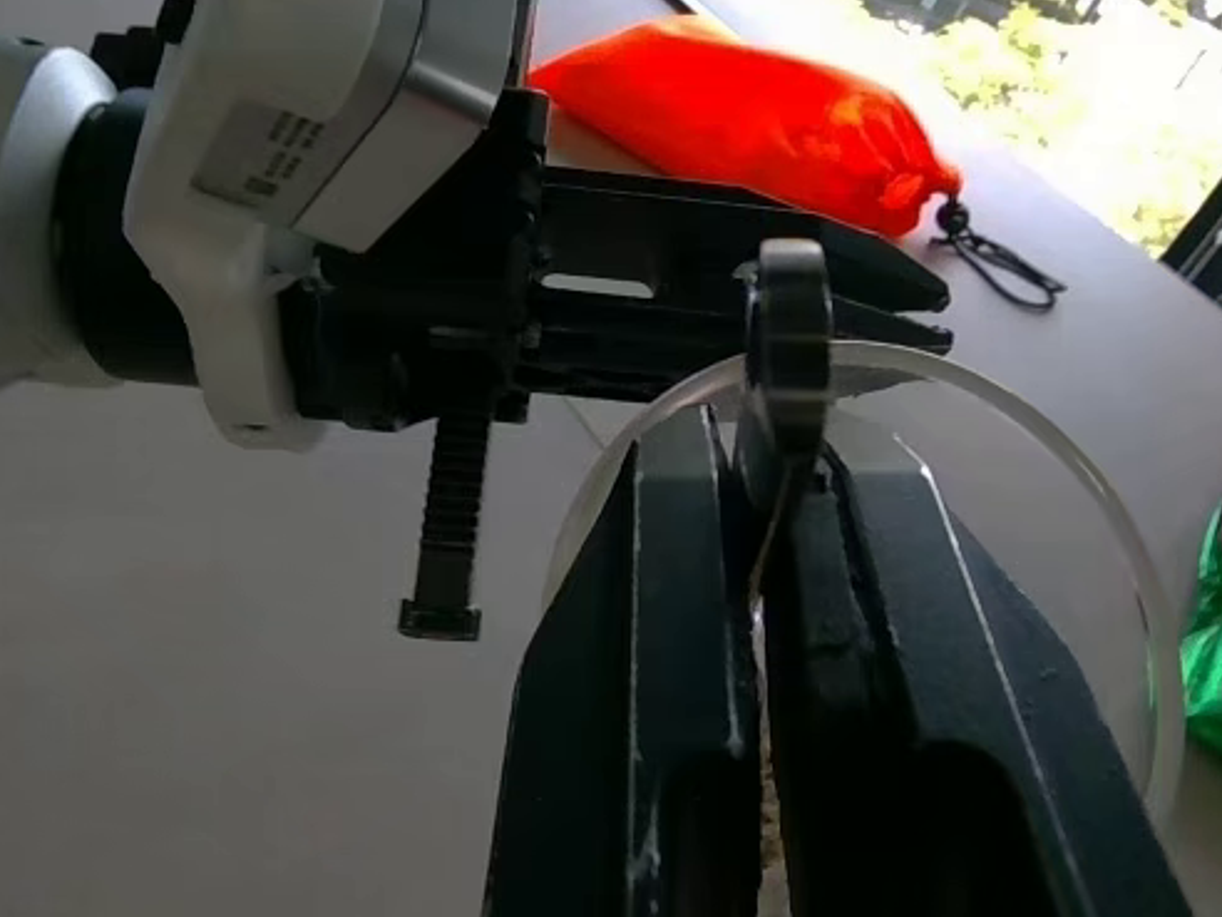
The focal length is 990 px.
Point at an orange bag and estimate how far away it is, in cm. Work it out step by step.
Position in the image: (714, 108)
Opposite edges: (567, 53), (954, 195)
Span in the image = sqrt((954 - 567)^2 + (195 - 53)^2) = 412 px
Real span: about 20.2 cm
Distance = focal length * real span / span in the image = 990 * 20.2 / 412 = 48.5 cm
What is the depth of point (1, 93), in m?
0.137
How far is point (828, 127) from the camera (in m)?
0.435
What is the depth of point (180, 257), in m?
0.131
